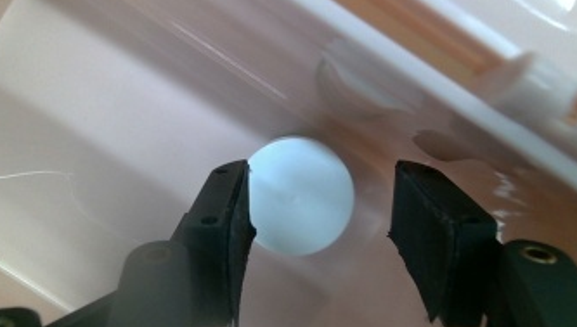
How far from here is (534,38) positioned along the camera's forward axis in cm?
7.2

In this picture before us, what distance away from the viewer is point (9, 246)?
18.3cm

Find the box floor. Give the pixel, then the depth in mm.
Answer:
[78,149], 180 mm

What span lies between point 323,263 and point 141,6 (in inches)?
5.86

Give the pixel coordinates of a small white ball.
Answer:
(300, 196)

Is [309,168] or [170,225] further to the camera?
[170,225]

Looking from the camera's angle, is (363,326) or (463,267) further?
(363,326)

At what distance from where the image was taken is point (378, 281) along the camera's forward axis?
0.185 metres

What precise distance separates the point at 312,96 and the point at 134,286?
0.130 m

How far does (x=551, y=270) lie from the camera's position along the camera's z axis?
6.2 centimetres

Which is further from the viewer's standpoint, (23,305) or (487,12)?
(23,305)

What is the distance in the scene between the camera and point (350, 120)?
0.174 metres

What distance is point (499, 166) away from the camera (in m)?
0.064

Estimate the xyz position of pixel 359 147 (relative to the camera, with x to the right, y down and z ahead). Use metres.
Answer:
(0.033, -0.007, 0.177)

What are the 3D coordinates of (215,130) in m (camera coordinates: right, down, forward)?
(-0.034, -0.016, 0.179)

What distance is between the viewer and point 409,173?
0.307ft

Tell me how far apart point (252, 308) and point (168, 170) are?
0.079 metres

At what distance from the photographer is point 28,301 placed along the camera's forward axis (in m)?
0.175

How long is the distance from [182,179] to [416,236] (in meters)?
0.124
